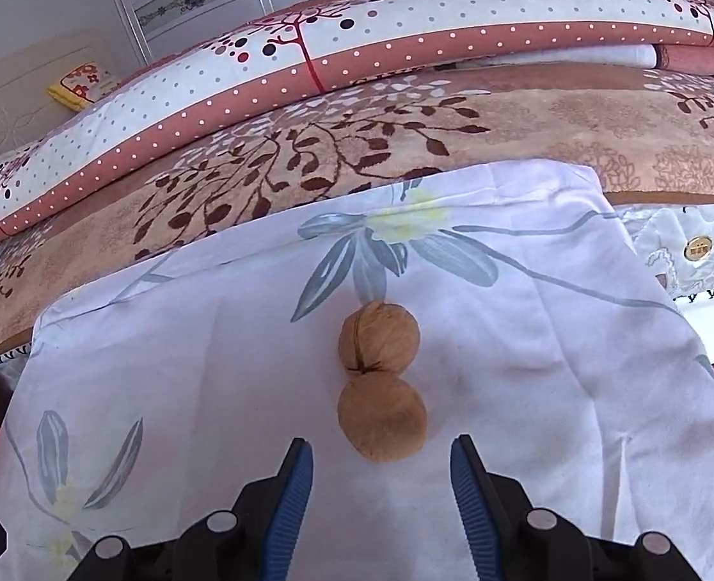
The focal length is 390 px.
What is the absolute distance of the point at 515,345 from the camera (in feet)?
0.560

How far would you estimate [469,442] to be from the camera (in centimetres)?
10.7

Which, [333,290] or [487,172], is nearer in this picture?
[333,290]

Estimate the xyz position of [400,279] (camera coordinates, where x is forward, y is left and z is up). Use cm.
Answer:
(21.2, -2.3, 0.6)

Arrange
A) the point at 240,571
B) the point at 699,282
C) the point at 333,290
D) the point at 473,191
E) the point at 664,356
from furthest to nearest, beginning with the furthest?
the point at 699,282 > the point at 473,191 > the point at 333,290 > the point at 664,356 > the point at 240,571

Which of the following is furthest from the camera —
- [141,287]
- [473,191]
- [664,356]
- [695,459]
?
[141,287]

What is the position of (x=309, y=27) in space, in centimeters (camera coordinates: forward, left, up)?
(41.0, 6.3, 33.0)

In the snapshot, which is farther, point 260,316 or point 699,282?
point 699,282

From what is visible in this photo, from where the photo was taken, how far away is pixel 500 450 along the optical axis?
13.6 centimetres

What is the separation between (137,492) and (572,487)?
0.205 metres

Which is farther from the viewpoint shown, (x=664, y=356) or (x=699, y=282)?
(x=699, y=282)

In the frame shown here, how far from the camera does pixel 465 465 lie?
0.097 m

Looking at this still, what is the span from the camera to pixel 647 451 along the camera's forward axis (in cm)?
11.0

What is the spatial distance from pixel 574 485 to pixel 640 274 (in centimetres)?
13.0

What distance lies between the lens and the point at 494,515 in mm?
72

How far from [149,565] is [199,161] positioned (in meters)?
0.440

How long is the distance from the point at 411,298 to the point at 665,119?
360mm

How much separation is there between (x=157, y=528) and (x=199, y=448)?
4.8 centimetres

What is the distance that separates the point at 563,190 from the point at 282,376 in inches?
8.44

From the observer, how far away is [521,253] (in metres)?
0.213

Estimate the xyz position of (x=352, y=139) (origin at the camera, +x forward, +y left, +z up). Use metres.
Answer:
(0.350, 0.006, 0.141)

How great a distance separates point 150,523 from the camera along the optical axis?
14.9 centimetres

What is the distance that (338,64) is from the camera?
425 mm
